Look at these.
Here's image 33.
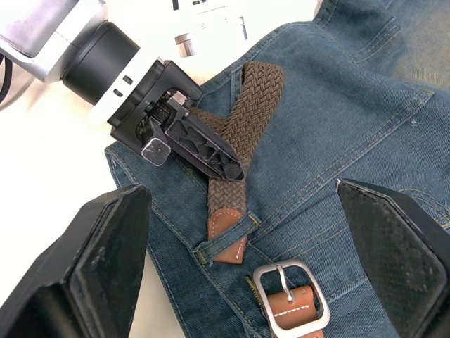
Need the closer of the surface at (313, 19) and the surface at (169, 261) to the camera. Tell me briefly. Should be the surface at (169, 261).
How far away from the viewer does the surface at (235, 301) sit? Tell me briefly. Roughly 7.4 inches.
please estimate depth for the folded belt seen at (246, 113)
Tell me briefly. The camera is 8.5 inches from the folded belt seen at (246, 113).
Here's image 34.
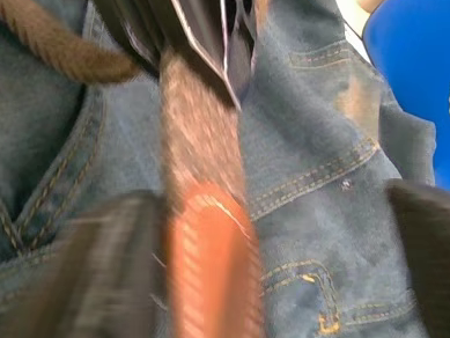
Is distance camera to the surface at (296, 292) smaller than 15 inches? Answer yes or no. yes
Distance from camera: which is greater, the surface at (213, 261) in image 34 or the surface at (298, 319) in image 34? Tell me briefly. The farther one is the surface at (298, 319) in image 34.
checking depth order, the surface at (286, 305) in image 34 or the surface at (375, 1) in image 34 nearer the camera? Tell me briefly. The nearer one is the surface at (286, 305) in image 34.
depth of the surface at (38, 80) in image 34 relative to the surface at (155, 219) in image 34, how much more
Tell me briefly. Just about 3.4 inches.
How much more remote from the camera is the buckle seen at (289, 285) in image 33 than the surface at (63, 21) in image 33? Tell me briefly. Something like 2.4 inches.
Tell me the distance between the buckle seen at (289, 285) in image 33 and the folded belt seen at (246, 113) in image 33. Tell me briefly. Somewhere around 5.1 inches.
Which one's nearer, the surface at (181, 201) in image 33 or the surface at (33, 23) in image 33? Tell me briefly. the surface at (33, 23) in image 33
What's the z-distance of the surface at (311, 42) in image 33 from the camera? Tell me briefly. Approximately 11.0 inches.
